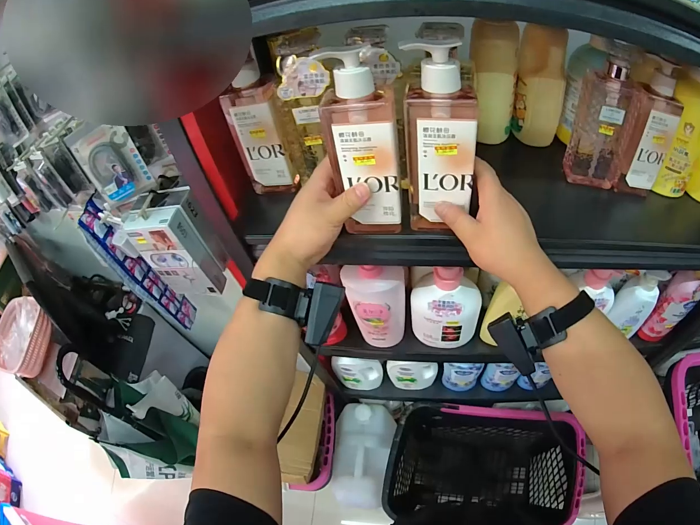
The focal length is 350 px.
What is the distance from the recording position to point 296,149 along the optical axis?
434mm

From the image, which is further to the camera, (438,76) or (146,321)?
(146,321)

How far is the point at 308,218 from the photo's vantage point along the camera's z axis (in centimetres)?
35.6

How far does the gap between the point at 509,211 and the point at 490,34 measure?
0.254 metres

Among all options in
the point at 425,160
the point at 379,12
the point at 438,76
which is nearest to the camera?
the point at 379,12

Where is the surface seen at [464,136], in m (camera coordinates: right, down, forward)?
(0.104, -0.119, 0.295)

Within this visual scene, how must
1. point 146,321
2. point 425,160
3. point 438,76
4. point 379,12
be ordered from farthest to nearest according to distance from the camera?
1. point 146,321
2. point 425,160
3. point 438,76
4. point 379,12

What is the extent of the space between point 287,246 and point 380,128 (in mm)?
152

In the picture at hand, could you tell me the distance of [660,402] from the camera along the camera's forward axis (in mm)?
209

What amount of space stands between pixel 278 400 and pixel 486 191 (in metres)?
0.311

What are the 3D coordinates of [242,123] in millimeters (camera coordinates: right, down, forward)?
(-143, -175, 405)

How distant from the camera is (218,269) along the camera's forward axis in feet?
1.821

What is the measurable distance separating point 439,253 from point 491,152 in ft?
0.714

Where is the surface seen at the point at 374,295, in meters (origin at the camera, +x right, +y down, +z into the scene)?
(0.039, 0.052, 0.556)

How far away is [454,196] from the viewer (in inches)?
13.80

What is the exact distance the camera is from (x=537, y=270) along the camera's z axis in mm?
302

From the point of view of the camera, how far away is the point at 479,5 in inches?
7.34

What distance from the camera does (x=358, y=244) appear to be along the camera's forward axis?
0.437 meters

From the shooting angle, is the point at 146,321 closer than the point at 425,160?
No

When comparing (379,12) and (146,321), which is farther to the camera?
(146,321)

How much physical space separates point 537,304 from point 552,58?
1.116ft

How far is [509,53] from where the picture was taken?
0.370 metres

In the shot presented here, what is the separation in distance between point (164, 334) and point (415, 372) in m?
0.765
